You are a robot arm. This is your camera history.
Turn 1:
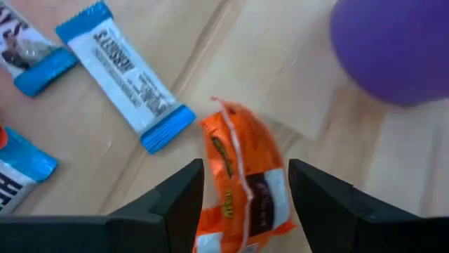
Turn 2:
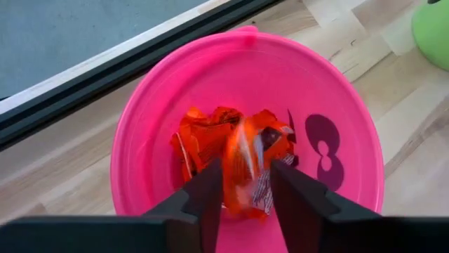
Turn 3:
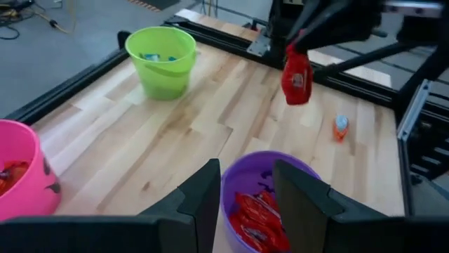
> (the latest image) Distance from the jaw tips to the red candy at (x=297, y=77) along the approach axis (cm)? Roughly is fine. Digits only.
13
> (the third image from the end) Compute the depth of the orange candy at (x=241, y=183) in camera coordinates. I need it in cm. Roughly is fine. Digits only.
11
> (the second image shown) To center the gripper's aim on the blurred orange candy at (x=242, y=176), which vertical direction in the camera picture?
down
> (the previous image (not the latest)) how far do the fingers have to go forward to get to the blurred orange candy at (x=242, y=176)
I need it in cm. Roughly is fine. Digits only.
3
